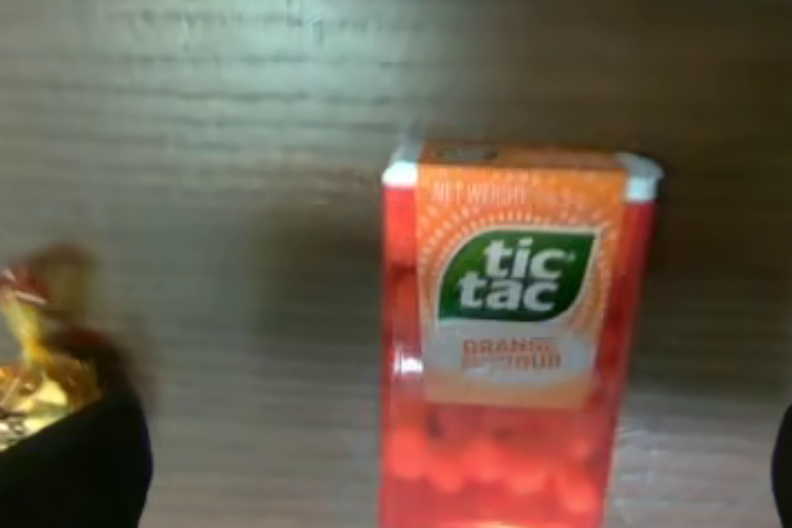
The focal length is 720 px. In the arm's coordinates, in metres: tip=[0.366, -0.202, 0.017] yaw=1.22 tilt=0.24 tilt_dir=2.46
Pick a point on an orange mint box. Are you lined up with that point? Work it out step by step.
Orange mint box: at (518, 222)
Where the gripper would land: (446, 385)
Error right in the image: about 0.011 m
Error up in the image: about 0.026 m
Image right, in the arm's axes = (cos(yaw), sin(yaw)) = (cos(1.22), sin(1.22)) = (0.344, 0.939)
Image up, in the arm's axes = (-sin(yaw), cos(yaw)) = (-0.939, 0.344)
Move = error right * image right + error up * image up = 0.011 * (0.344, 0.939) + 0.026 * (-0.939, 0.344) = (-0.021, 0.019) m
New position = tip + move = (0.366, -0.202) + (-0.021, 0.019) = (0.345, -0.183) m
Distance to move = sqrt((-0.021)^2 + 0.019^2) = 0.028 m
Lined up (within 0.02 m)? 0.028 >= 0.02, so no
